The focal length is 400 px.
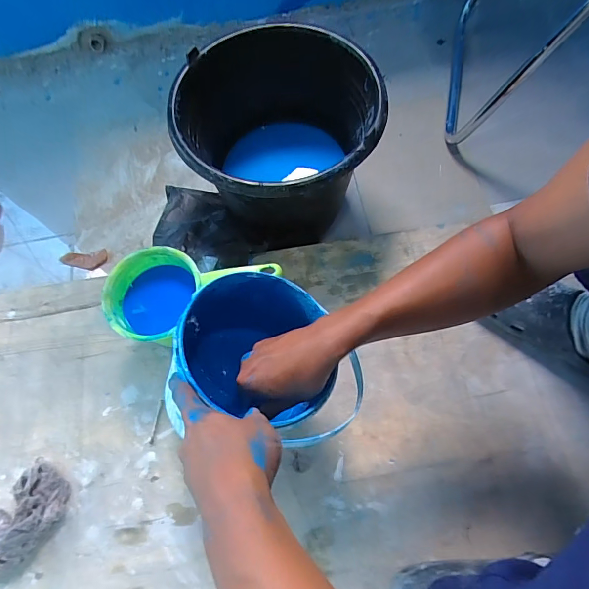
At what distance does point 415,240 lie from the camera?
2.218ft

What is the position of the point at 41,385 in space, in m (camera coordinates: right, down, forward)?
(-0.393, 0.141, 0.614)

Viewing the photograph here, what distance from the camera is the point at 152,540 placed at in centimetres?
53.5

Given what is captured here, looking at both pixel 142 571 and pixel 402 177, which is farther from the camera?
pixel 402 177

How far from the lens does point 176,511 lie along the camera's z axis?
1.799 ft

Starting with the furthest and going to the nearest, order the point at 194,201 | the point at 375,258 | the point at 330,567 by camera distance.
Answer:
the point at 194,201, the point at 375,258, the point at 330,567

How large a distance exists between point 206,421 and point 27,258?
2.277 feet

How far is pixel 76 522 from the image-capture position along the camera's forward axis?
21.47 inches

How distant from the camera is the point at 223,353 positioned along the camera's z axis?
57.8 centimetres

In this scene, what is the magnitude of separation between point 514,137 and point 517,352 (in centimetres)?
47.7

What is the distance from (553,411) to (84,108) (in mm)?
1126

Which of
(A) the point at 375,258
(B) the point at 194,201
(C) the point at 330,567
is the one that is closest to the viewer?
(C) the point at 330,567

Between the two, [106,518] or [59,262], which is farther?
[59,262]

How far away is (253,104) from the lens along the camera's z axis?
696mm

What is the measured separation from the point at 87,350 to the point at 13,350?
0.123 meters

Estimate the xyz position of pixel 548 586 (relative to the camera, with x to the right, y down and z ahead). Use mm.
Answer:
(158, 182, 247)

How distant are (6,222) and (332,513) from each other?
2.750 ft

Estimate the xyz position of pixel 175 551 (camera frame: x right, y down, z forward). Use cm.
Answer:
(-15.8, 34.2, 52.7)

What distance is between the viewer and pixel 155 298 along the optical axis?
57.8 centimetres

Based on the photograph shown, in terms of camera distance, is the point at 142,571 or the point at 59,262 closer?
the point at 142,571

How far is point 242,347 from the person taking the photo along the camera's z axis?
0.576 meters

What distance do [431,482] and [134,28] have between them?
44.86 inches

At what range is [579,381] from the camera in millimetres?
575
